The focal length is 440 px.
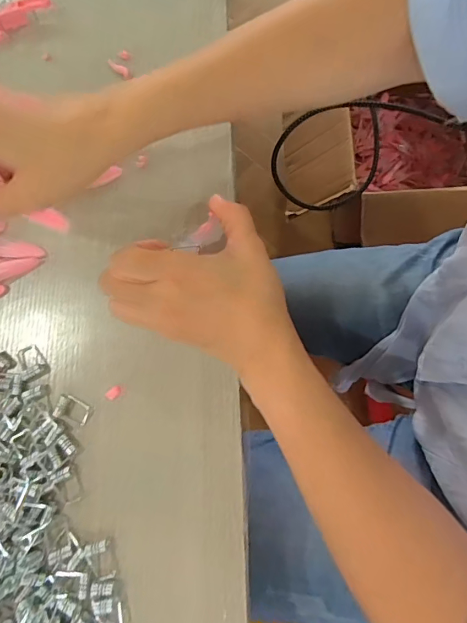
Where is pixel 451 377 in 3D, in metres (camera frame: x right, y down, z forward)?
(0.158, 0.043, 0.325)

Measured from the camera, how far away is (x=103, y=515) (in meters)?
0.31

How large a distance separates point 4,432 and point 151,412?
0.10m

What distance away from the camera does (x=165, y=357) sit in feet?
1.03

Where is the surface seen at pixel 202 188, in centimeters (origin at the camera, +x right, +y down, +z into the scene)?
(-2.3, -9.9, 32.7)

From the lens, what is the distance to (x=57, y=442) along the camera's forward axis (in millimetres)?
312

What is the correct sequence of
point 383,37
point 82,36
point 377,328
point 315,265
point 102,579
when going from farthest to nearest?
1. point 315,265
2. point 377,328
3. point 82,36
4. point 102,579
5. point 383,37

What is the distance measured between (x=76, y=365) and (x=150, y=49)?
0.26 m

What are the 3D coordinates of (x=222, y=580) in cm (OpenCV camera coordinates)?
(-0.6, 15.8, 29.9)

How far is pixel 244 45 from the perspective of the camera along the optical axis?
23.4cm

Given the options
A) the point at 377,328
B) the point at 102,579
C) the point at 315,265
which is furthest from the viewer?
the point at 315,265

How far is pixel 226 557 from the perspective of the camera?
30.1 centimetres

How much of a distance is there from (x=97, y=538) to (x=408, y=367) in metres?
0.34

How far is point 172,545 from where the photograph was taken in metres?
0.30

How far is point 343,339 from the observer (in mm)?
531

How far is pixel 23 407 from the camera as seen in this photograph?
12.43 inches

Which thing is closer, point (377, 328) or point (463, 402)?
point (463, 402)

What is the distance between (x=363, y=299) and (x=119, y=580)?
342 millimetres

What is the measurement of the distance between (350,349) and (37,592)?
370mm

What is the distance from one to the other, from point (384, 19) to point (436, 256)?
0.987 feet

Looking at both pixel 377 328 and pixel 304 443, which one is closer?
pixel 304 443

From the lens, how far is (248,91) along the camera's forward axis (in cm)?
24.3

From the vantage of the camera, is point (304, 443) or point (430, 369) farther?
point (430, 369)
